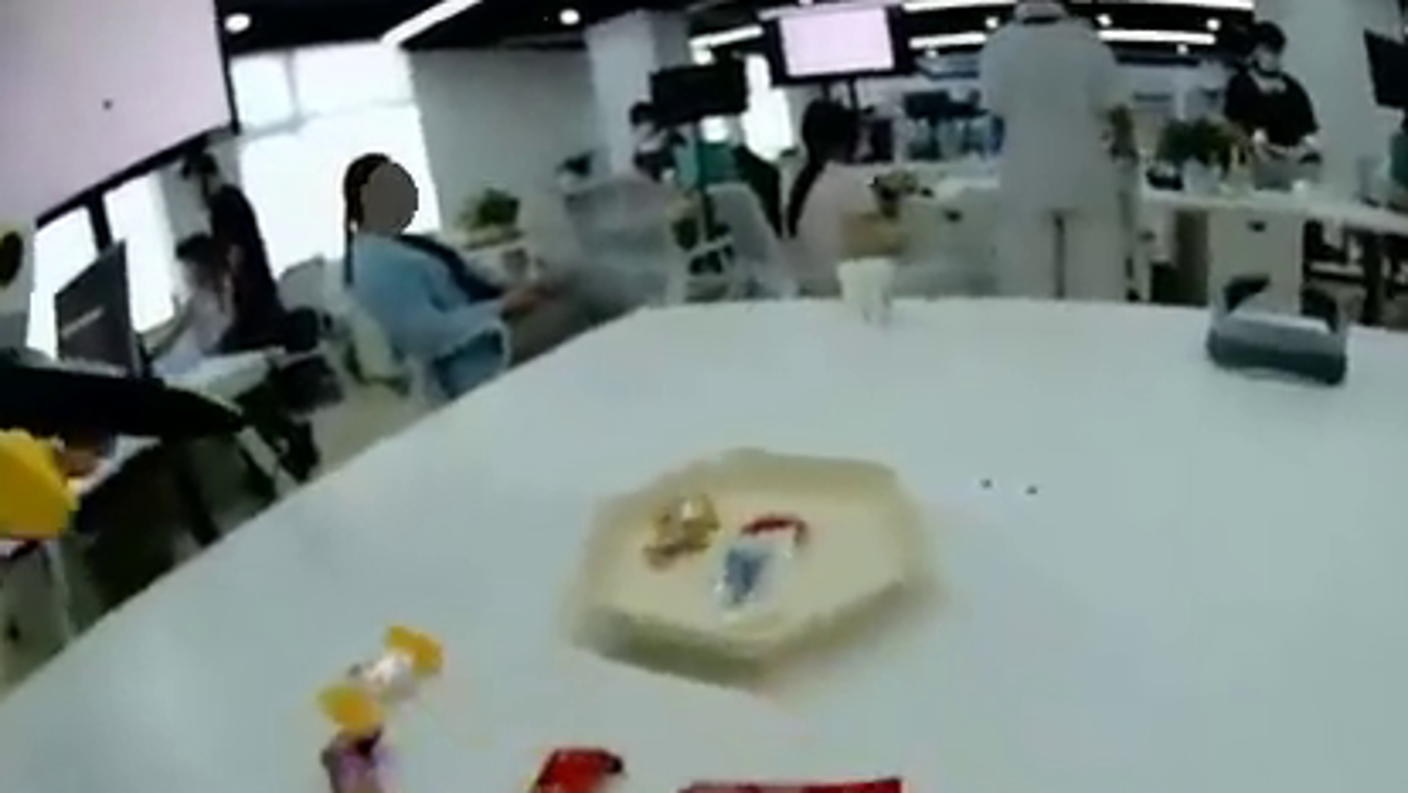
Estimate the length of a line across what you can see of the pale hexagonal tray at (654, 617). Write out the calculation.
True size ~ 22.0 cm
Edge pixels: (576, 635), (904, 492)
Size in pixels = sqrt((904 - 576)**2 + (635 - 492)**2) = 358 px
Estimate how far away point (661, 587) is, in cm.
43.0
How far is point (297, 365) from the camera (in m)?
2.17
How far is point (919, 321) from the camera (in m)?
0.90
